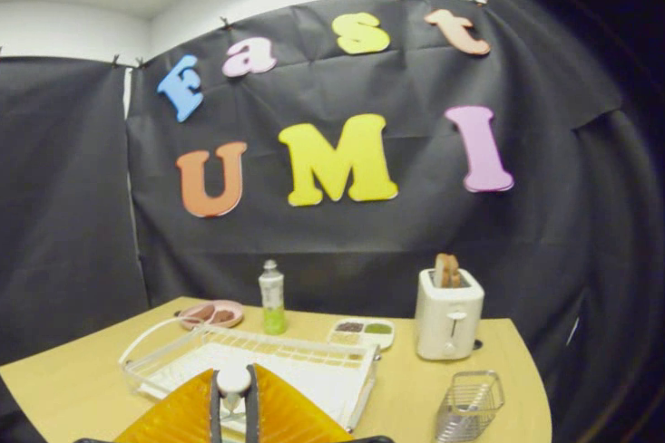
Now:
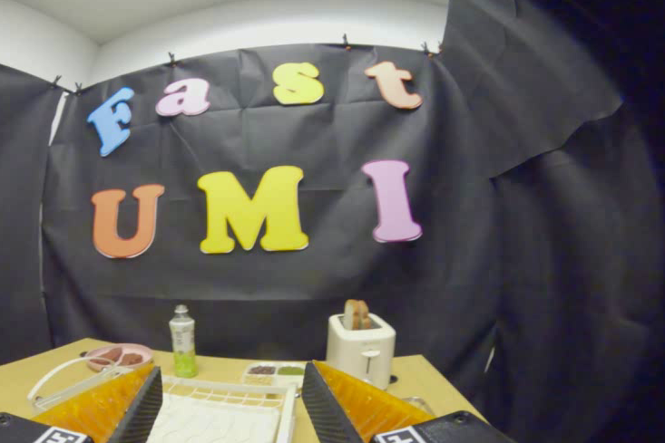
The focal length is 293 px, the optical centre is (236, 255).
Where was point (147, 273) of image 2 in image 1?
[238, 229]
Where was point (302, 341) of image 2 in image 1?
[398, 294]
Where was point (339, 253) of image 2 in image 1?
[431, 202]
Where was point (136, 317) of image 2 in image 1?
[229, 273]
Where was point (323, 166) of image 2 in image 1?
[405, 112]
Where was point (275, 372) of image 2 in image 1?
[362, 330]
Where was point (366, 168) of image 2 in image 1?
[449, 114]
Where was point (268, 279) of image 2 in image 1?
[360, 230]
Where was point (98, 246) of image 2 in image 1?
[188, 207]
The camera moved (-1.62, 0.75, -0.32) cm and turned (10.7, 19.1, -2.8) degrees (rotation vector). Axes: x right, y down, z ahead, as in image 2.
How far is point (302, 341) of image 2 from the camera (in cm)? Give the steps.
In image 1: (398, 294)
Lens distortion: too large to triangulate
Depth ≈ 86.7 cm
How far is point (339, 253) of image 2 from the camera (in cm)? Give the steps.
In image 1: (431, 202)
Lens distortion: too large to triangulate
Depth ≈ 87.1 cm
